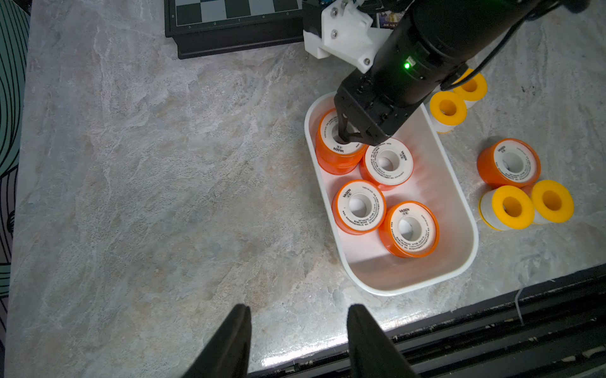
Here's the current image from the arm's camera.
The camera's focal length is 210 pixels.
Q: Could you work out the 3D offset from the gripper's fingertips to the yellow roll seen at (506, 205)? Three numbers please, in inches, along the camera axes: x forward, y left, z up.
A: (8.4, -11.9, 1.3)
Q: In the camera frame (x forward, y left, z up), what are the coordinates of the orange plastic spool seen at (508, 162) if the origin is placed at the point where the gripper's fingertips meet? Use inches.
A: (9.1, -12.7, 3.7)
